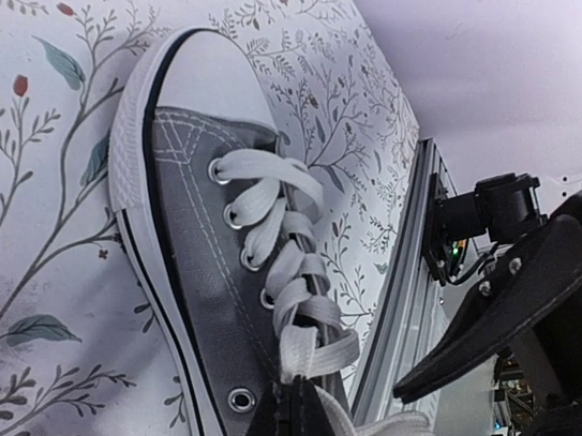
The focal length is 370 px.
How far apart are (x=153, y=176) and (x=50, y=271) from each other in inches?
1.98

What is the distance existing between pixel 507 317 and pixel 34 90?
18.4 centimetres

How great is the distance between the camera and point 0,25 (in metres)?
0.101

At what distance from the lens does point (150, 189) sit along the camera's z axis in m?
0.120

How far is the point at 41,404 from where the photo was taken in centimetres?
9.0

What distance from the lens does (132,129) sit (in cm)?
12.2

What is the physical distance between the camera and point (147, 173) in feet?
0.393

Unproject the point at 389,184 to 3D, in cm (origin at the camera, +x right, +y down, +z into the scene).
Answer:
(10.5, -3.5, 38.0)

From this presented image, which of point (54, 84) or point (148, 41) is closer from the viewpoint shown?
point (54, 84)

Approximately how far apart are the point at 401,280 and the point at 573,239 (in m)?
0.252

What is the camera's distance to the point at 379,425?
0.095 metres

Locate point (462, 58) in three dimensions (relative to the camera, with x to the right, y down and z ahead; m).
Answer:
(0.292, -0.270, 0.535)

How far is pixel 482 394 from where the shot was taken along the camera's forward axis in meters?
0.542

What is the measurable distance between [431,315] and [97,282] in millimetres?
360

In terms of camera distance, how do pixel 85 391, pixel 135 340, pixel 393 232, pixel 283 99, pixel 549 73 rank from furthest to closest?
pixel 549 73 → pixel 393 232 → pixel 283 99 → pixel 135 340 → pixel 85 391

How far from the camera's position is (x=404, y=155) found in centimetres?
45.6

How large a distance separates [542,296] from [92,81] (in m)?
0.189

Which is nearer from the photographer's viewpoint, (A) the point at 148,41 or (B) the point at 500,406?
(A) the point at 148,41

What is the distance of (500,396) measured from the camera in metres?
0.638

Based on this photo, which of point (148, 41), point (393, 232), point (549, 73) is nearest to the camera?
point (148, 41)

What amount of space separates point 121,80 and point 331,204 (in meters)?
0.172

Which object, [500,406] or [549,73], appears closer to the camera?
[549,73]

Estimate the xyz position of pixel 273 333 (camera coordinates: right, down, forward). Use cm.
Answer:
(-0.6, 4.0, 12.1)
